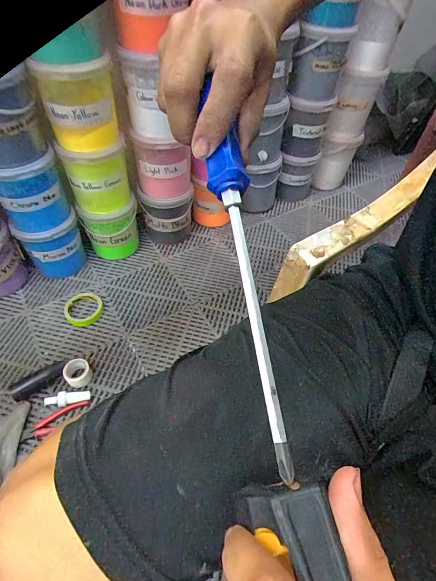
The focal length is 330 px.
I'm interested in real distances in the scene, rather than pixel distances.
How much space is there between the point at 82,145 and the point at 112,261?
0.353 metres

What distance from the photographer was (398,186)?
45.5 centimetres

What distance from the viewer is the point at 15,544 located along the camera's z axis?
165 mm

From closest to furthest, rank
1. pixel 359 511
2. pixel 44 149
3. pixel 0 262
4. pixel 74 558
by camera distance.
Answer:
pixel 359 511, pixel 74 558, pixel 44 149, pixel 0 262

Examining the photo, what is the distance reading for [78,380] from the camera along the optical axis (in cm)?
74.7

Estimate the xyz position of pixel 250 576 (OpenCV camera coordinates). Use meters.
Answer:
(0.012, 0.103, 0.120)

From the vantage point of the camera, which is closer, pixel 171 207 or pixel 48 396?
pixel 48 396

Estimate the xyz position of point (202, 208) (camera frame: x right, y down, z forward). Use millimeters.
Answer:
(-50, -260, 1061)

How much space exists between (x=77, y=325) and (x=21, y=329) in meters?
0.138

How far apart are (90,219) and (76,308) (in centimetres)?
23.9

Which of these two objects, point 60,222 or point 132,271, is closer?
point 60,222

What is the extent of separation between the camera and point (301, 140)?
3.377 ft

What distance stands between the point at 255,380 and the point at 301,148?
99.2 centimetres

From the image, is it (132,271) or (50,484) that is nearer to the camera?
(50,484)

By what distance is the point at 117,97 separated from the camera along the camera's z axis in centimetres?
74.8

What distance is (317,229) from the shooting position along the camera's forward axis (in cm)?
116.2

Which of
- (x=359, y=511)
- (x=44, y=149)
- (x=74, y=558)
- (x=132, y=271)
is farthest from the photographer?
(x=132, y=271)

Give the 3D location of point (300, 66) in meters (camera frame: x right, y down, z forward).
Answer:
(0.212, -0.574, 0.853)

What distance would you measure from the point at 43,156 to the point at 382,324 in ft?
2.484

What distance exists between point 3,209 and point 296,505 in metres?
0.876

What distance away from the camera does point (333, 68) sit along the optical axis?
0.892 meters

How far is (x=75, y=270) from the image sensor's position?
96.6cm

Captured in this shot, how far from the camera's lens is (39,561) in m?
0.162
